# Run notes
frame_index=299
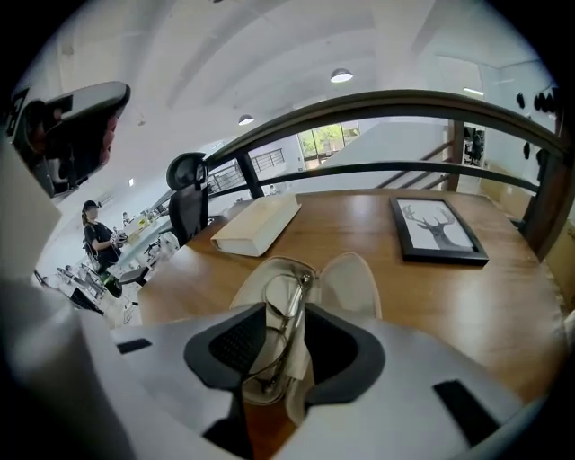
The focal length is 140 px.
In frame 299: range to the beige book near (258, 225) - 10.9 in.
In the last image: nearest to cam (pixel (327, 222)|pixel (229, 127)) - Pixel (327, 222).
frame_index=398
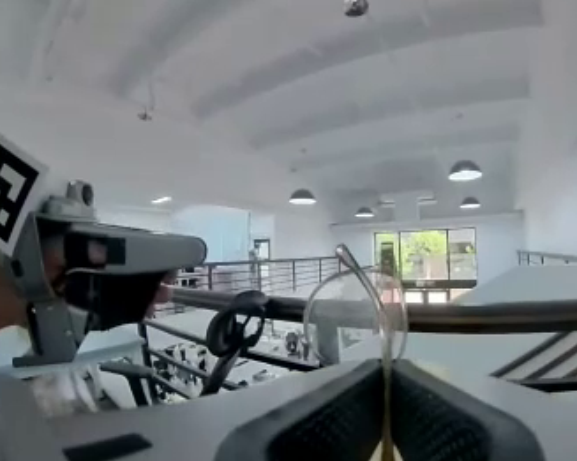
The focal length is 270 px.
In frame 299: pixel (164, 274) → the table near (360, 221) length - 21.9 in.
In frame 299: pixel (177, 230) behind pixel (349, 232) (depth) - 9.4 in.
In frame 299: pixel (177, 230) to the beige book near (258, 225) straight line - 17.9 in.
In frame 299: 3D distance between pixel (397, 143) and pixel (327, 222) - 70.1 in.
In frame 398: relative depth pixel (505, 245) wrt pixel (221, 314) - 170.8 in.
